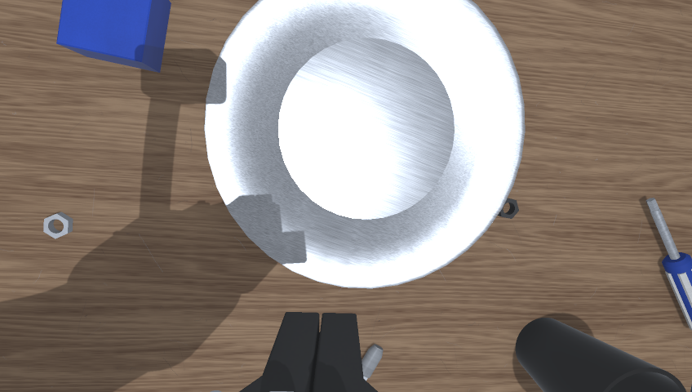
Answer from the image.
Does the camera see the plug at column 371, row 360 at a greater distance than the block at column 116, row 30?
yes

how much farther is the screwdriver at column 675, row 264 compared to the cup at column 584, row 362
About 0.079m further away.

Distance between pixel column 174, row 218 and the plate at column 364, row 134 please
That's roughly 0.160m.

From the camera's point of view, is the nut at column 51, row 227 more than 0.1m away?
yes

